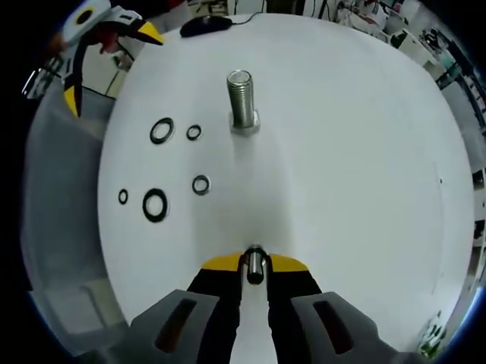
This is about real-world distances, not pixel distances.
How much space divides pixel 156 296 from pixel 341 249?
207 millimetres

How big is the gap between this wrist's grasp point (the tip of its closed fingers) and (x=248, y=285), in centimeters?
3.2

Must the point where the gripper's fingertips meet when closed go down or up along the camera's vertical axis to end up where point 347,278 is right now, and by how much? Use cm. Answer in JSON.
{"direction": "down", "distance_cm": 3.6}

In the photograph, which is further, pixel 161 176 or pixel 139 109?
pixel 139 109

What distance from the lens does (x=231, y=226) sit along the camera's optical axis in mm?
140

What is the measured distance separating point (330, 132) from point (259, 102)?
8.6 cm

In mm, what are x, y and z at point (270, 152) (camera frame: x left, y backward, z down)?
(-21, -152, -32)

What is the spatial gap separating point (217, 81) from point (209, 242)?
19.0 cm

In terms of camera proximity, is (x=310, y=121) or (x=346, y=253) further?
(x=310, y=121)

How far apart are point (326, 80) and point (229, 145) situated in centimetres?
16.7

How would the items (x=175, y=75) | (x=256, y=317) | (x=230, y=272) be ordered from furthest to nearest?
(x=175, y=75) > (x=256, y=317) > (x=230, y=272)

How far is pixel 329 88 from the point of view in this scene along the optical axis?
16.6cm

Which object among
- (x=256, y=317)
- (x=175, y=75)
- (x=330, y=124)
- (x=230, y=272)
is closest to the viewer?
(x=230, y=272)

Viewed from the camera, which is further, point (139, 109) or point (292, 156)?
point (139, 109)

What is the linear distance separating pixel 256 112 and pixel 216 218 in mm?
114

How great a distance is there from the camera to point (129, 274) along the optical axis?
5.24 inches

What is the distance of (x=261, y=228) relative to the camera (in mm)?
139

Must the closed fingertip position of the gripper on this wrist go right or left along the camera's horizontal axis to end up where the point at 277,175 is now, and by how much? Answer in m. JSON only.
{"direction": "right", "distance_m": 0.023}

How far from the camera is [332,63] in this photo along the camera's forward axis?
177mm

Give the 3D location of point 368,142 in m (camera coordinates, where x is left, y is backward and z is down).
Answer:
(-0.144, -0.150, -0.053)

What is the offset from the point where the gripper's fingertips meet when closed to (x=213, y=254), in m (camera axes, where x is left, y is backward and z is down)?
(0.036, -0.011, 0.002)

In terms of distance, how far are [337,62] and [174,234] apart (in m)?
0.339

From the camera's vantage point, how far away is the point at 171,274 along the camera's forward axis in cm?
13.3

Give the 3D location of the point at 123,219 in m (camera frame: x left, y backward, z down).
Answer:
(0.150, -0.146, 0.040)

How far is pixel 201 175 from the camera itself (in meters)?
0.150

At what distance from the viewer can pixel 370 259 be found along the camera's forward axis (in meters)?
0.126

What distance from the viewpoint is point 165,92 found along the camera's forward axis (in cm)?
17.5
